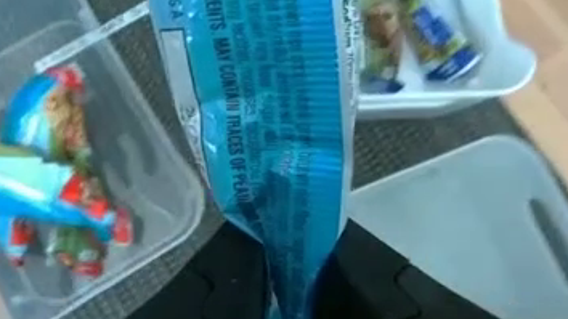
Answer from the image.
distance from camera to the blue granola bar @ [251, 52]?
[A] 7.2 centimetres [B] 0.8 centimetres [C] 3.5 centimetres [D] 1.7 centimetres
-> A
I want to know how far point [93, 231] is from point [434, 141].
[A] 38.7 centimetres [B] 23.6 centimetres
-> B
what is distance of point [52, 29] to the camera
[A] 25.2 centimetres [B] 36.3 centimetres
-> B
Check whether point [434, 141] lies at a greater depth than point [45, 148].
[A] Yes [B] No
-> A
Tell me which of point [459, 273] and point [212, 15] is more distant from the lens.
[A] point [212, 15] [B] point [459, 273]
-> B
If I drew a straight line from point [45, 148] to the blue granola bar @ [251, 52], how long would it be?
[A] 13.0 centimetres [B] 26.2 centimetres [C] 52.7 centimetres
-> B
